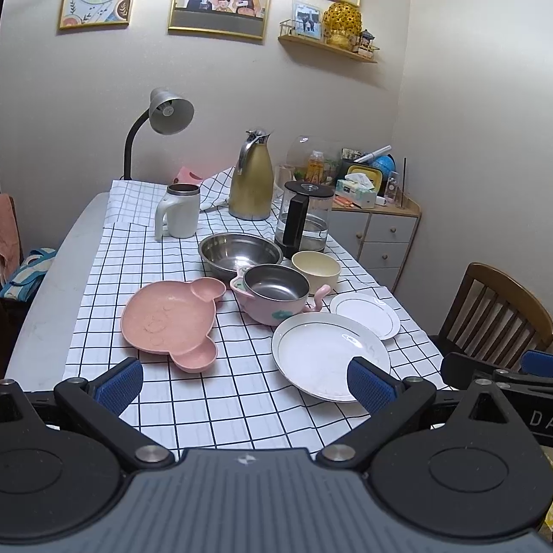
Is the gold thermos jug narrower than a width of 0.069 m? No
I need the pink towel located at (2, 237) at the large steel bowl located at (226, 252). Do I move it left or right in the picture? right
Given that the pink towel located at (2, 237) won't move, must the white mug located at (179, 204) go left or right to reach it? left
